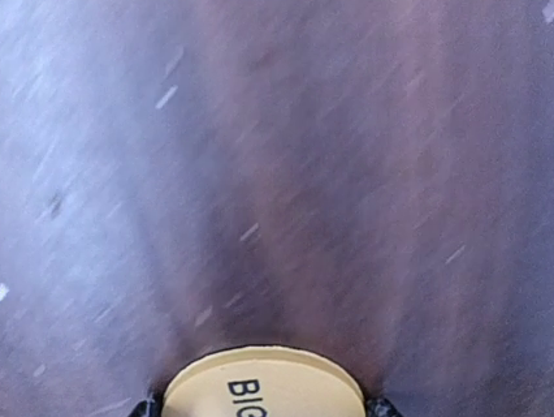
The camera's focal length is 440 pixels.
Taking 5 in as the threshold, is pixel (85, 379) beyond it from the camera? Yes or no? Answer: no
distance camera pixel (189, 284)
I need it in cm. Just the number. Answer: 8.0
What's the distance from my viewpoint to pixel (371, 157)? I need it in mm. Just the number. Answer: 72
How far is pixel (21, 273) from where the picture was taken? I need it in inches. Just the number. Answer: 3.1
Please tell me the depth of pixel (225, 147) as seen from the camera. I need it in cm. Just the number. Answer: 7.1
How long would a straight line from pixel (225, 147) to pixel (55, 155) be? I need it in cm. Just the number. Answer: 3.1
